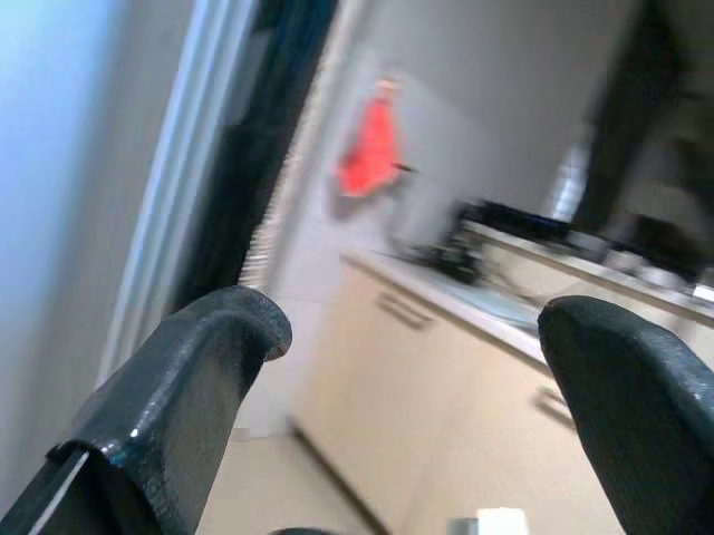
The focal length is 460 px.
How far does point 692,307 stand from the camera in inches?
34.92

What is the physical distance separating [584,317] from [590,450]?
1.00 inches

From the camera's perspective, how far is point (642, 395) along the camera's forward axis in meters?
0.070

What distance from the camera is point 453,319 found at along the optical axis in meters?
0.940

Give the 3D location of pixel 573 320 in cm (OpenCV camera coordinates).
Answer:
(4.1, 1.0, 8.9)

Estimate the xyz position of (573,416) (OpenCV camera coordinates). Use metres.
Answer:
(0.043, 0.030, 0.094)

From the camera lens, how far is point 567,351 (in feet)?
0.299

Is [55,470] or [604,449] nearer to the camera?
[55,470]

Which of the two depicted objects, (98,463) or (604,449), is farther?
(604,449)

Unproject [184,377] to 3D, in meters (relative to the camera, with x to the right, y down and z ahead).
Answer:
(-0.025, 0.015, 0.066)

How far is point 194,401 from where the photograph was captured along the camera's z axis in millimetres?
68

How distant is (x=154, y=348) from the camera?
68mm

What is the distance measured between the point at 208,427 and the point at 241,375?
0.014 metres

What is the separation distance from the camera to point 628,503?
0.074 meters

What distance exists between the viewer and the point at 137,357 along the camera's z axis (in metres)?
0.066

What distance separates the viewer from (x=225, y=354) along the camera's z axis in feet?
0.255

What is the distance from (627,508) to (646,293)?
3.301 feet

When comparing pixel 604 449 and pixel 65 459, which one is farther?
pixel 604 449
